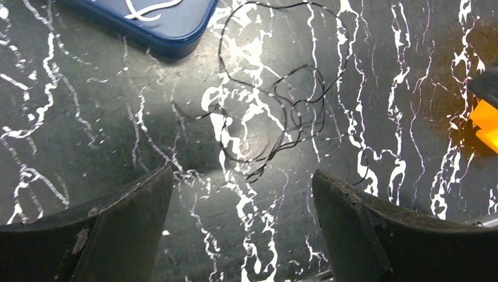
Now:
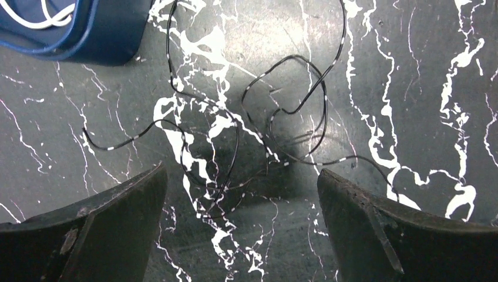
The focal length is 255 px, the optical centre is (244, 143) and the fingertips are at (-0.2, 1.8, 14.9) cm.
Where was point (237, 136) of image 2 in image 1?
[264, 121]
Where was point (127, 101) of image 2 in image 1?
[182, 87]
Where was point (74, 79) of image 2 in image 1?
[138, 65]
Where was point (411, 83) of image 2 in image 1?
[372, 91]
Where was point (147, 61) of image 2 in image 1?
[202, 57]
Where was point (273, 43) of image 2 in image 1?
[293, 55]
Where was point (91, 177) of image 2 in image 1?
[140, 151]
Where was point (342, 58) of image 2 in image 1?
[335, 70]
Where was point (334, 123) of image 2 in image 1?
[328, 114]
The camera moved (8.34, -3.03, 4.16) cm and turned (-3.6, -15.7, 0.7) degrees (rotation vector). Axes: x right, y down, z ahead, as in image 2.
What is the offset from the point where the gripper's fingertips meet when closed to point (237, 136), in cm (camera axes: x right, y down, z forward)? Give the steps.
In image 1: (264, 121)
Lens distortion: small
Without the rotation = (264, 121) rotated by (3.6, 15.7, -0.7) degrees = (338, 102)
Shift in x = 338 − 237 = 101 px
Pixels from centre = 338 − 244 = 94 px
Depth = (focal length × move right − pixels from centre × move ahead) ÷ shift = (255 × 8.34 − 94 × 4.16) ÷ 101 = (2126.7 − 391.04) ÷ 101 = 1735.66 ÷ 101 = 17.2 cm
Right of the camera = (x − centre x) × depth ÷ focal length = (237 − 244) × 17.2 ÷ 255 = -0.5 cm
Down from the camera = (y − centre y) × depth ÷ focal length = (136 − 143) × 17.2 ÷ 255 = -0.5 cm
From the fingertips = (right, down, depth) − fingertips = (-0.5, -0.5, 17.2) − (-0.2, 1.8, 14.9) = (-0.3, -2.3, 2.3) cm
Between the fingers? no
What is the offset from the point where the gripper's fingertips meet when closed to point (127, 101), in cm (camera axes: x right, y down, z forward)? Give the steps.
In image 1: (182, 87)
Lens distortion: small
Without the rotation = (182, 87) rotated by (3.6, 15.7, -0.7) degrees = (252, 72)
Shift in x = 252 − 127 = 125 px
Pixels from centre = 252 − 244 = 8 px
Depth = (focal length × move right − pixels from centre × move ahead) ÷ shift = (255 × 8.34 − 8 × 4.16) ÷ 125 = (2126.7 − 33.28) ÷ 125 = 2093.42 ÷ 125 = 16.7 cm
Right of the camera = (x − centre x) × depth ÷ focal length = (127 − 244) × 16.7 ÷ 255 = -7.7 cm
Down from the camera = (y − centre y) × depth ÷ focal length = (101 − 143) × 16.7 ÷ 255 = -2.8 cm
From the fingertips = (right, down, depth) − fingertips = (-7.7, -2.8, 16.7) − (-0.2, 1.8, 14.9) = (-7.5, -4.6, 1.8) cm
Between the fingers? no
